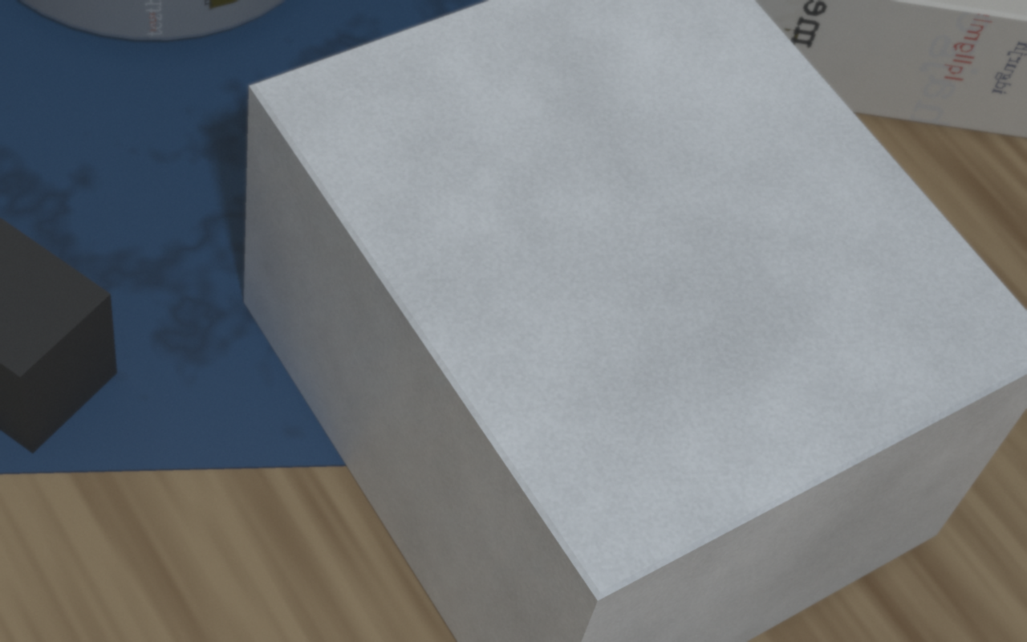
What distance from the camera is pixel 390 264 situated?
299 mm

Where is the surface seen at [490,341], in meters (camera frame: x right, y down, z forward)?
(-0.004, 0.003, 0.293)

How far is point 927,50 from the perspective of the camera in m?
0.408

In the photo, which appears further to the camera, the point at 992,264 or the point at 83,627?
the point at 992,264

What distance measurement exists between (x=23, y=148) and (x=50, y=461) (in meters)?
0.078

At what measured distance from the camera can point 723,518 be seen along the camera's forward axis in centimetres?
28.0

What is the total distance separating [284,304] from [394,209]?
0.052 meters

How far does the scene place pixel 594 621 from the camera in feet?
0.910

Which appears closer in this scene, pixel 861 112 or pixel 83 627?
pixel 83 627

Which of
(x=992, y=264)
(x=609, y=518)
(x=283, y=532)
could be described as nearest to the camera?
(x=609, y=518)

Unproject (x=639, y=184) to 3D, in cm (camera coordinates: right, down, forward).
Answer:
(2.2, -2.4, 31.6)

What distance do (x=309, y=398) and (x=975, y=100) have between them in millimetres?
175

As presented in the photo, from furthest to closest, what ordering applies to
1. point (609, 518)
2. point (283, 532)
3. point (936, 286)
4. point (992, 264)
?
point (992, 264) → point (283, 532) → point (936, 286) → point (609, 518)

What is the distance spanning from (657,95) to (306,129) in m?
0.065

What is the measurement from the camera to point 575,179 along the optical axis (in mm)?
315

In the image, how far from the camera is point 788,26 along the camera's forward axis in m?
0.405

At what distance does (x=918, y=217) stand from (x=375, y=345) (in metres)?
0.099

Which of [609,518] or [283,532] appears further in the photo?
[283,532]

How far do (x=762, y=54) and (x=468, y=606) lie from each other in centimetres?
11.7

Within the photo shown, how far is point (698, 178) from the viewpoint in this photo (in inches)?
12.54

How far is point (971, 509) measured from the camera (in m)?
0.370

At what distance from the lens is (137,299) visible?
1.214 ft

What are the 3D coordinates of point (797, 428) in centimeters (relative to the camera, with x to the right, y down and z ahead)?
(4.6, 1.8, 29.1)
